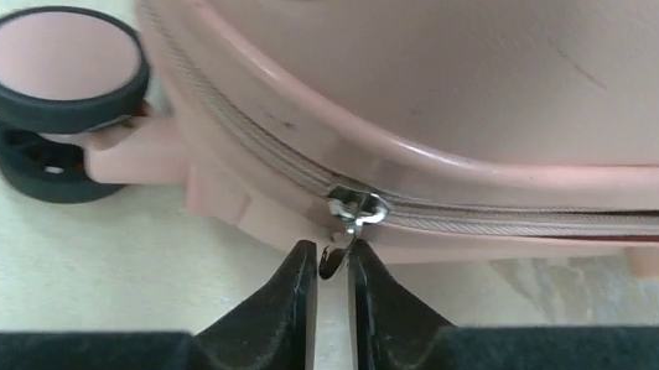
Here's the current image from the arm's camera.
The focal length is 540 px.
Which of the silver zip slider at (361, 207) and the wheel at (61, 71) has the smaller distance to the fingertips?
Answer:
silver zip slider
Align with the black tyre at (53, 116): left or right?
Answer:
left
